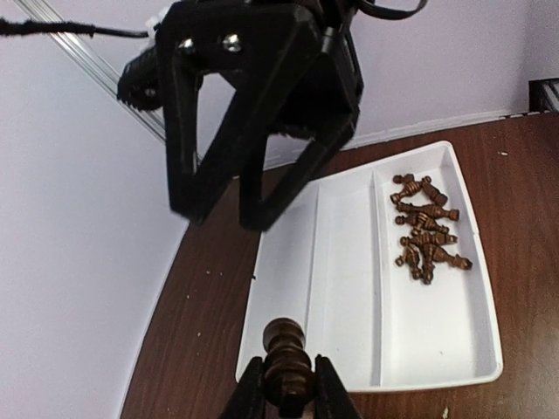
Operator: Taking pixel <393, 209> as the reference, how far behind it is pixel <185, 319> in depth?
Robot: ~10.7 cm
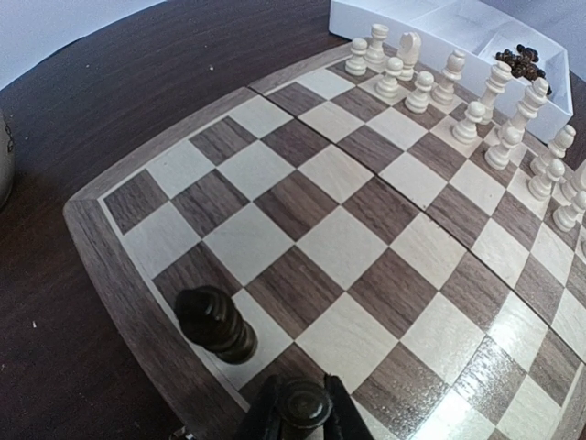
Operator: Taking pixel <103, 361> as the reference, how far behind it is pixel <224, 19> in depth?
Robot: ~19.2 cm
